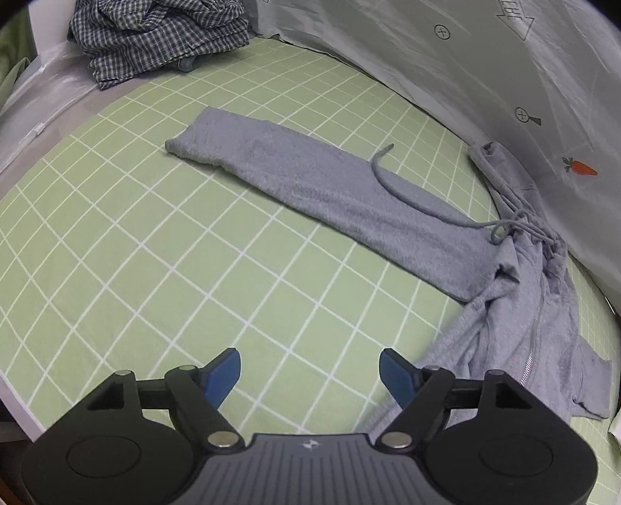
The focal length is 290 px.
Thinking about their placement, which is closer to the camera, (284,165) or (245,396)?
(245,396)

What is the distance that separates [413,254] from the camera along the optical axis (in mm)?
279

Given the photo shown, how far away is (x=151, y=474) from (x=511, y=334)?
31.8cm

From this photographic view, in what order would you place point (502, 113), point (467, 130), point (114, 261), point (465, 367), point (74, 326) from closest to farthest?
point (74, 326), point (114, 261), point (465, 367), point (502, 113), point (467, 130)

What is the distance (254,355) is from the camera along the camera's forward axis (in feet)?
0.666

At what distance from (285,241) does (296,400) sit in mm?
132

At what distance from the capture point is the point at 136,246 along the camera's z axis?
216 millimetres

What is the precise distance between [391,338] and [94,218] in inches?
11.49

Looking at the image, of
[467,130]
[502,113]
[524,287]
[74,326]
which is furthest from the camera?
[467,130]

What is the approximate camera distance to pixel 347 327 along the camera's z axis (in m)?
0.233

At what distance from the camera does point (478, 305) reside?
25.6cm

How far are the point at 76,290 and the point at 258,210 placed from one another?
178 millimetres

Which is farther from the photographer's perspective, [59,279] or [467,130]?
[467,130]

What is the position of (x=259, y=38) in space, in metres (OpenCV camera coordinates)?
(-0.098, -0.429, 0.462)

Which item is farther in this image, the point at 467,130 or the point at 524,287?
the point at 467,130

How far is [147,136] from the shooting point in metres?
0.274

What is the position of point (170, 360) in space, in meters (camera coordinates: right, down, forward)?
(-0.102, 0.076, 0.184)

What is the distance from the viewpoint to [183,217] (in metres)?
0.240

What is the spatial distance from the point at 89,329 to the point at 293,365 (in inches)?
6.52

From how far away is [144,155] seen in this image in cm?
26.1

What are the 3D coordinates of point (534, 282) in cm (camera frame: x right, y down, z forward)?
(30.0, 3.0, 30.5)

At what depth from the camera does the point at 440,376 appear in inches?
3.43

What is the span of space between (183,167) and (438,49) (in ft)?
1.451
